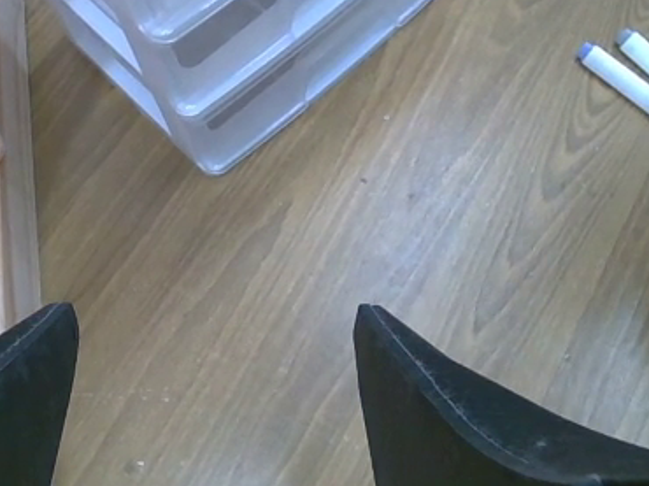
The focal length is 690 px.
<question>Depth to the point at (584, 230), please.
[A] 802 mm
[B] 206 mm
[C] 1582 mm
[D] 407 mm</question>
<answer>D</answer>
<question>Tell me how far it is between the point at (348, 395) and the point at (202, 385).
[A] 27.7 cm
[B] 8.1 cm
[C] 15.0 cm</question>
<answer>B</answer>
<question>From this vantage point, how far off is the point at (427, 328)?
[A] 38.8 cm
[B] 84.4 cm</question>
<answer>A</answer>
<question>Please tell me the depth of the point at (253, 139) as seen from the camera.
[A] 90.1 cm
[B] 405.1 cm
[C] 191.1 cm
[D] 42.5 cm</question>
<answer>D</answer>
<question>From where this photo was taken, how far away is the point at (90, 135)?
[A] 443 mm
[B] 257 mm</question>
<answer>A</answer>
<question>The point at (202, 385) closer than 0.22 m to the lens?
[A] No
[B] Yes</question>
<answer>A</answer>
